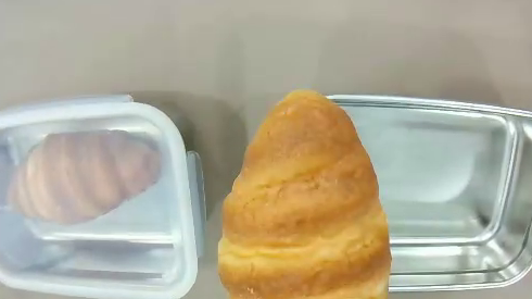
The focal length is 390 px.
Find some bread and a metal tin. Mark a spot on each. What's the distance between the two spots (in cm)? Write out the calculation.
Bread: pixel (304, 246), depth ~ 10.3 cm
Metal tin: pixel (468, 172), depth ~ 27.9 cm
Gap in the image plane ~ 13.0 cm
Depth gap = 27.9 - 10.3 = 17.6 cm
Total distance = sqrt(gap in the image plane**2 + depth gap**2) = sqrt(13.0**2 + 17.6**2) = 21.9 cm
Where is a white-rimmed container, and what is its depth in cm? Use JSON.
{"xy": [135, 251], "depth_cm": 28.5}
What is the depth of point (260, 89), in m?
0.258
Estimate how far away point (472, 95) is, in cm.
25.9
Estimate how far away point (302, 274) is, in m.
0.102
